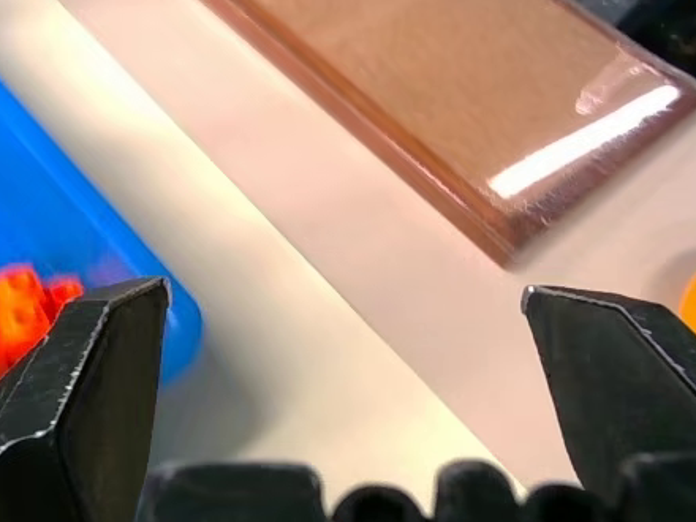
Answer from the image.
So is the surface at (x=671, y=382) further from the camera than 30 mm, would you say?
Yes.
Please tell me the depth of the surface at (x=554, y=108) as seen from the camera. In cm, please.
46.1 cm.
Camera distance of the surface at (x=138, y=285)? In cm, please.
8.7 cm.
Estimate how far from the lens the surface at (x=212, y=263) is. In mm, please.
309 mm.
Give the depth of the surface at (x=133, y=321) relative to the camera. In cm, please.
8.0 cm.
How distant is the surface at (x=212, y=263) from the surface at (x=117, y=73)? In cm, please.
15.7 cm.
